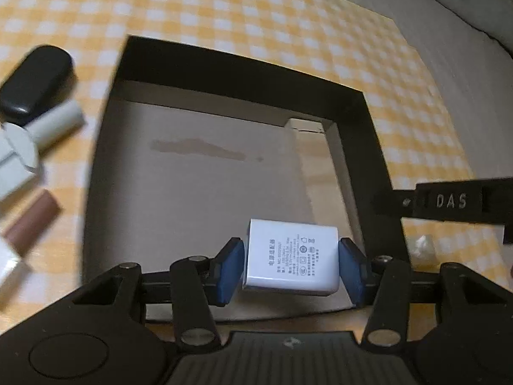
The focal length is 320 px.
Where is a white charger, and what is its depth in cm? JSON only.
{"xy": [291, 261], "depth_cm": 13.6}
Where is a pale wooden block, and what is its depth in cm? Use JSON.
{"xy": [313, 159], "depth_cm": 27.4}
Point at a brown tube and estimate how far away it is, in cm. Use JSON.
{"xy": [31, 222], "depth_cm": 14.6}
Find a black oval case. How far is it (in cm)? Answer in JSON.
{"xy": [33, 85], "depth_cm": 16.9}
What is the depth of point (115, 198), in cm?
19.4
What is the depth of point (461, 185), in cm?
14.4
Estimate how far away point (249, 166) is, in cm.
25.9
